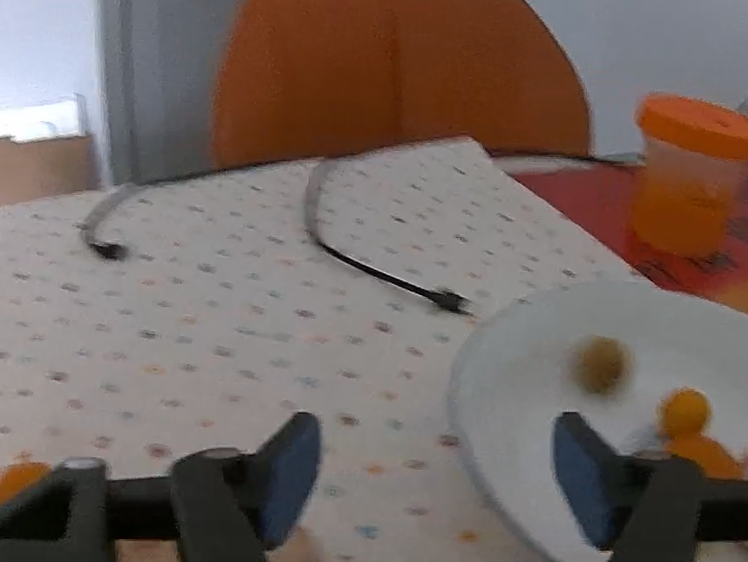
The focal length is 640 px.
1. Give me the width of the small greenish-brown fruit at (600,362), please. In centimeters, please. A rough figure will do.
3 cm.
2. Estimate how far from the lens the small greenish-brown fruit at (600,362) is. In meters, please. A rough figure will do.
0.29 m.
